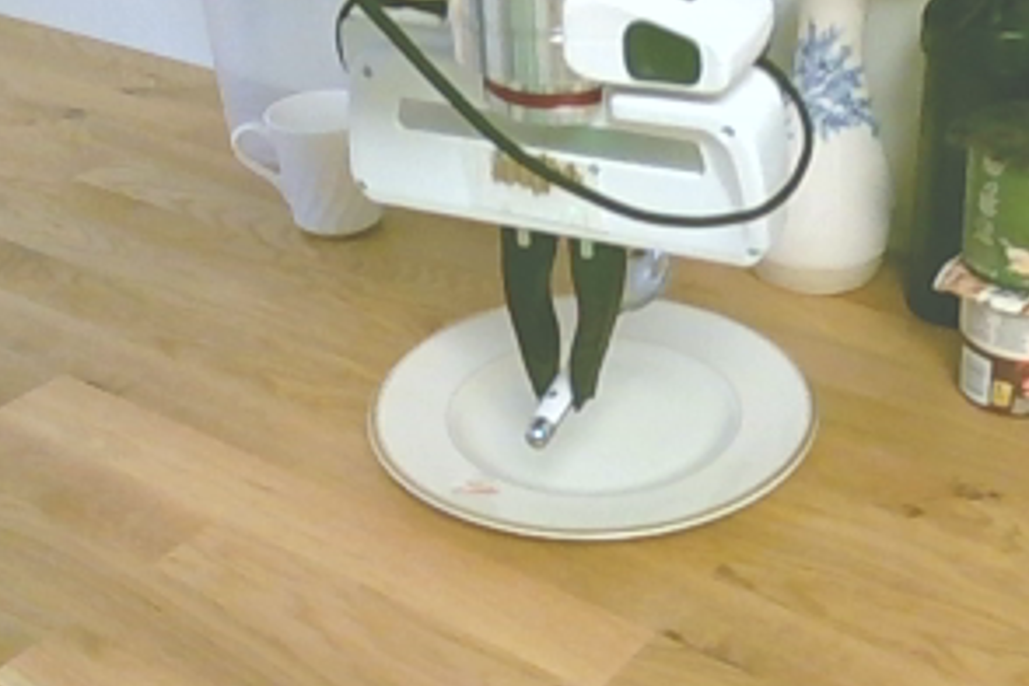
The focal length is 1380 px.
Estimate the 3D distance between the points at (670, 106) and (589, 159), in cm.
5.1
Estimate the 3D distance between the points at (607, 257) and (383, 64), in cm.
12.5
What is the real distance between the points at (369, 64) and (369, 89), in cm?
1.1
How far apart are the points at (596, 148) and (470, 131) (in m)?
0.059
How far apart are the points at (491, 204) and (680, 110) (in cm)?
10.9
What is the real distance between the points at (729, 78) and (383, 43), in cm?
15.9
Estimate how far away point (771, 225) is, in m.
0.578
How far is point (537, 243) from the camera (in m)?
0.620
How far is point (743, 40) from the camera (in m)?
0.531
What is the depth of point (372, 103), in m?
0.600
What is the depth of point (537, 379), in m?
0.669
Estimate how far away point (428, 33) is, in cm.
58.5
